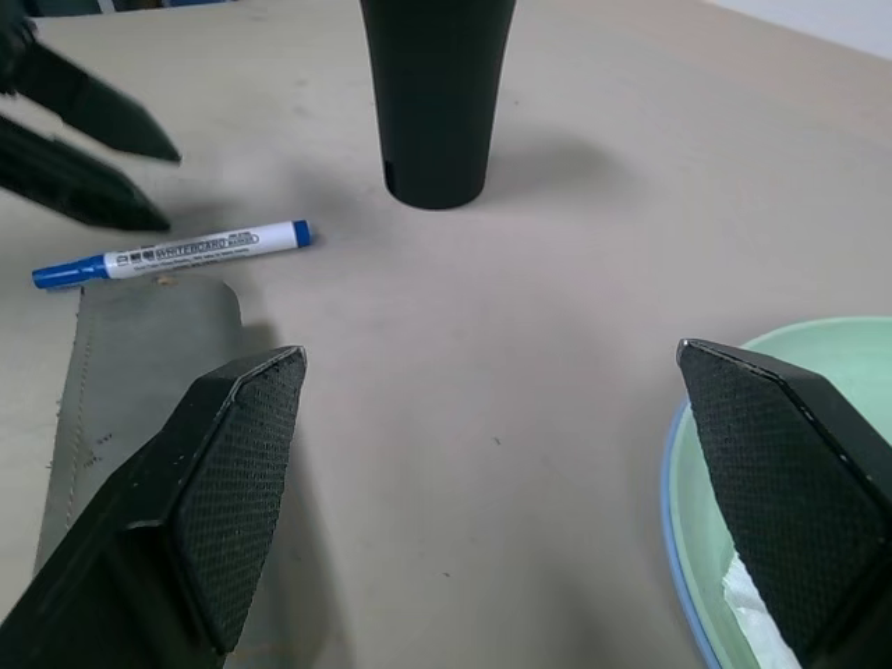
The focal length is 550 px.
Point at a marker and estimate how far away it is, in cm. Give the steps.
Pixel: (286, 236)
Endpoints: (32, 280), (309, 231)
Size in the image = sqrt((309 - 32)^2 + (280 - 231)^2) = 281 px
Physical size ≈ 12.5 cm
Depth = focal length * physical size / size in the image = 550 * 12.5 / 281 = 24.5 cm
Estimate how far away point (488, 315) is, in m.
0.243
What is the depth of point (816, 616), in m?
0.065
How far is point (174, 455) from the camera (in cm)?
6.4
